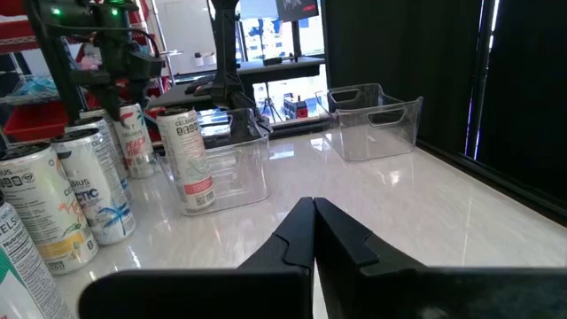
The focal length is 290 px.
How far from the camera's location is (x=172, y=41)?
303.9 centimetres

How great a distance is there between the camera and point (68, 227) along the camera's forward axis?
0.34 meters

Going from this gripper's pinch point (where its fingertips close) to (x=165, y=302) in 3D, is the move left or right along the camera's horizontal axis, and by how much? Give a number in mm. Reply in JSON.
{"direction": "left", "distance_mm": 26}

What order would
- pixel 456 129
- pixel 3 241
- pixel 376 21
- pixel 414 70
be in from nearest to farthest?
pixel 3 241 < pixel 456 129 < pixel 414 70 < pixel 376 21

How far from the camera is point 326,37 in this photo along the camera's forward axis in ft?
3.29

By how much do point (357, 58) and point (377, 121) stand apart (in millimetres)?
384

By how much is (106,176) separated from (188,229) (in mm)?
131

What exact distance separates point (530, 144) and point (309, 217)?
519 mm

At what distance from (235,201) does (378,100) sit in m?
0.45

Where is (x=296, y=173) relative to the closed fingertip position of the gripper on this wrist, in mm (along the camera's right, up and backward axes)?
(6, -6, -443)

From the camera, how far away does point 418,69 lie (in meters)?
0.61

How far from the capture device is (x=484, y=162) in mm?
521

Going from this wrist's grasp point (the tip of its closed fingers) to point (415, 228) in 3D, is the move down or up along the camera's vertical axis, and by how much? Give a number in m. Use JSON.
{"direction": "down", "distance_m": 0.068}

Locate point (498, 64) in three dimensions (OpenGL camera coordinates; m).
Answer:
(0.342, 0.156, -0.464)

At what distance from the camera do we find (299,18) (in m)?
1.60

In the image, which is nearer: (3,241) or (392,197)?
(3,241)

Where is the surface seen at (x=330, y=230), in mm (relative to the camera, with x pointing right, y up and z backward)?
(12, -19, -78)

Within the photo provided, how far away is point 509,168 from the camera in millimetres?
476

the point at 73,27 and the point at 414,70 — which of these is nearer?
the point at 73,27

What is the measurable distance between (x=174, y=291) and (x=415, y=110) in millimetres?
580

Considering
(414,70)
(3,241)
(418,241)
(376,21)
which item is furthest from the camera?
(376,21)

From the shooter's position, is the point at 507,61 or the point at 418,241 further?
the point at 507,61

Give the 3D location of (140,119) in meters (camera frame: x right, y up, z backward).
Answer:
(-0.305, 0.085, -0.593)

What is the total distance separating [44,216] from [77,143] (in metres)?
0.09

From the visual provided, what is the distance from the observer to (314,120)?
0.81m

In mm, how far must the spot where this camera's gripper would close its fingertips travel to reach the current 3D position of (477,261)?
290

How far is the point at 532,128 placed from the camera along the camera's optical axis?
1.438ft
